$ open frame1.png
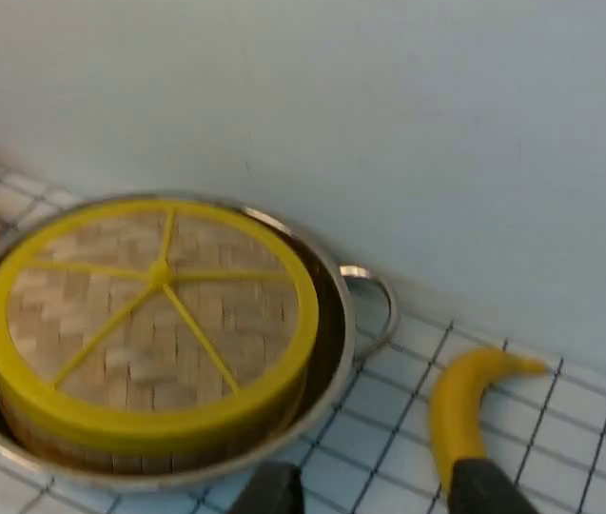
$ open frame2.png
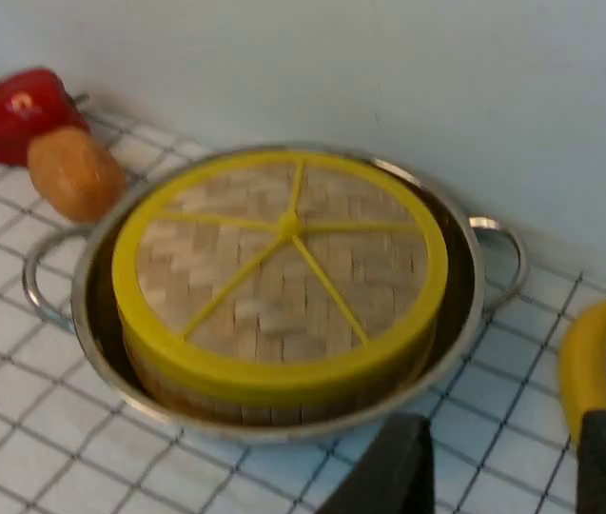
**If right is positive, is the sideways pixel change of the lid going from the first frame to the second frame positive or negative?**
Positive

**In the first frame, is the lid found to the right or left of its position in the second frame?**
Left

